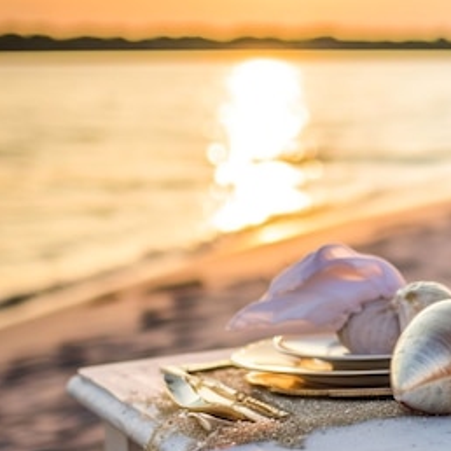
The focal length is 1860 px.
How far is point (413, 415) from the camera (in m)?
1.260
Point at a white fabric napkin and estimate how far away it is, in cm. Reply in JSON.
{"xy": [320, 291], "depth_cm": 139.7}
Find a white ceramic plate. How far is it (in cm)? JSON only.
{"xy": [381, 359], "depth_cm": 136.2}
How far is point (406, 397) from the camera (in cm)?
124.9
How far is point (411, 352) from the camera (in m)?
1.248
